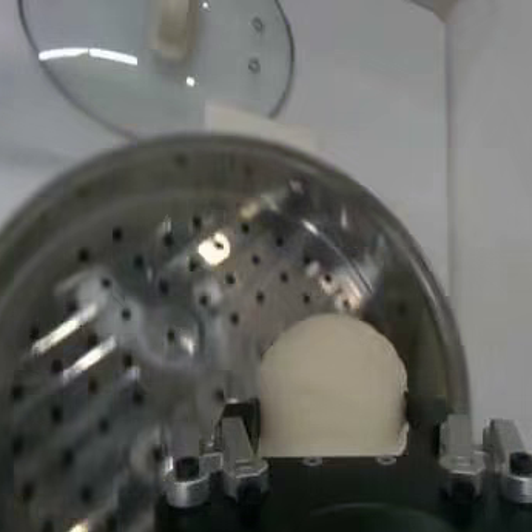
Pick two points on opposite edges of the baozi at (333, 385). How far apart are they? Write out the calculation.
True span ≈ 6.8 cm
Opposite edges: (261, 385), (406, 385)
Apparent span = 406 - 261 = 145 px
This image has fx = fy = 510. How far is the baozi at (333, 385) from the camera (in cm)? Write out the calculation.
Depth = focal length × true span / apparent span = 510 × 6.8 / 145 = 23.9 cm
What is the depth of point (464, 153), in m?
0.67
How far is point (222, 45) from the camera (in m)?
0.57
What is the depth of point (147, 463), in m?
0.30
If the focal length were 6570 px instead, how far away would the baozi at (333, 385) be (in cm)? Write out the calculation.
Depth = focal length × true span / apparent span = 6570 × 6.8 / 145 = 308.1 cm
